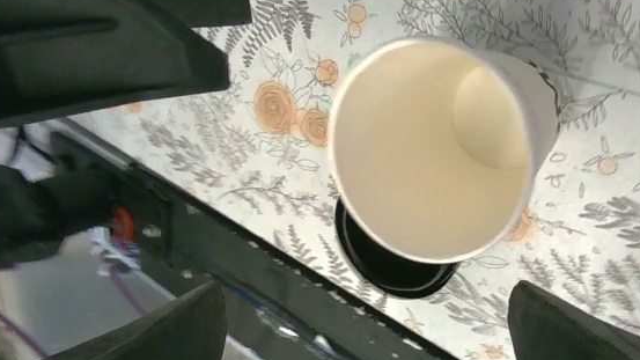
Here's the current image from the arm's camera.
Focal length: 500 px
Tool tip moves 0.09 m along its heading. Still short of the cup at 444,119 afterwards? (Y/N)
Y
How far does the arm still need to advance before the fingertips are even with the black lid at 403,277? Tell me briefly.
Approximately 0.117 m.
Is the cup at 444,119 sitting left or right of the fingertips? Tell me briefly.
The cup at 444,119? right.
